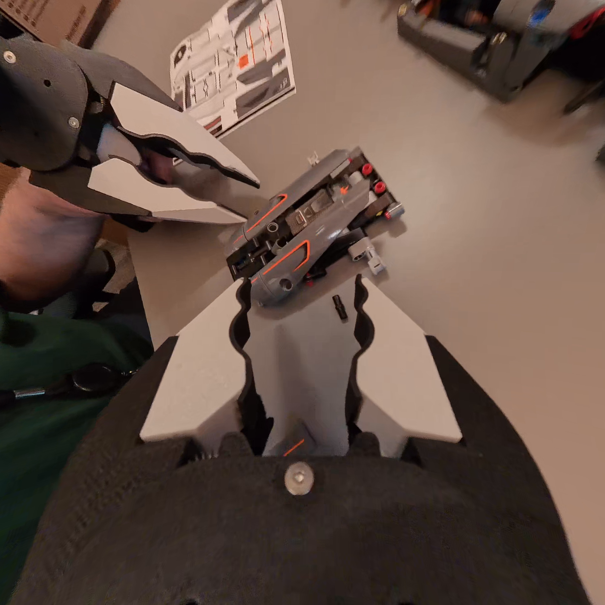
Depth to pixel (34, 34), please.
approximately 37.2 cm

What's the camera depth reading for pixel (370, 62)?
approximately 18.7 cm

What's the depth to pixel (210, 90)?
approximately 26.4 cm

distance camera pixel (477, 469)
approximately 5.5 cm

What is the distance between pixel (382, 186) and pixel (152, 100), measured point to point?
approximately 15.9 cm

